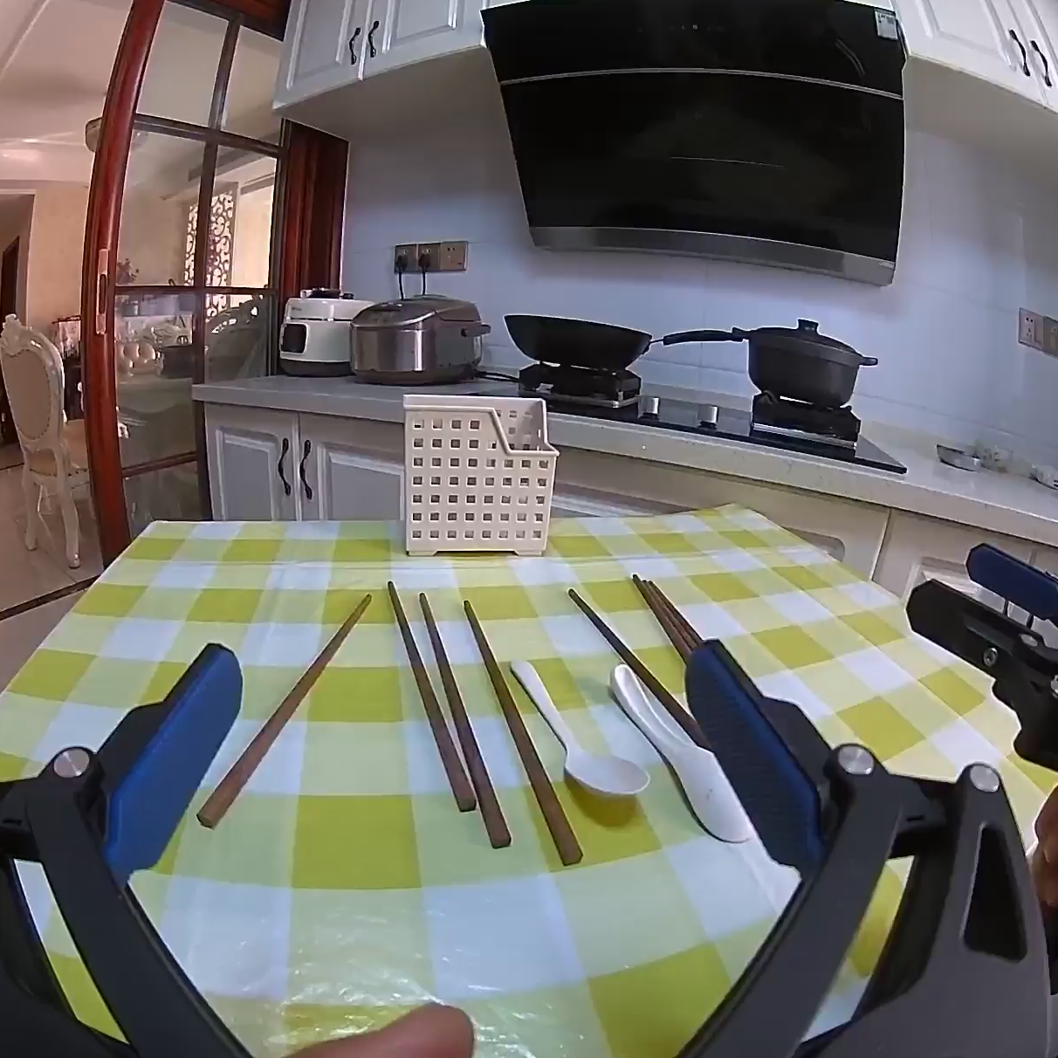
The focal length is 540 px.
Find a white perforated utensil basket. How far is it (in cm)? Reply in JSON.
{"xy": [477, 456], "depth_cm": 50.1}
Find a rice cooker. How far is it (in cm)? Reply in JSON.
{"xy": [313, 339], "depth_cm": 138.6}
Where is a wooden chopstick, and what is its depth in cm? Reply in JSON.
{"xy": [551, 807], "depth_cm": 23.2}
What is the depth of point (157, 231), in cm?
120.6
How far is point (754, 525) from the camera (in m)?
0.655
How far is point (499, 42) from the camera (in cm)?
88.7
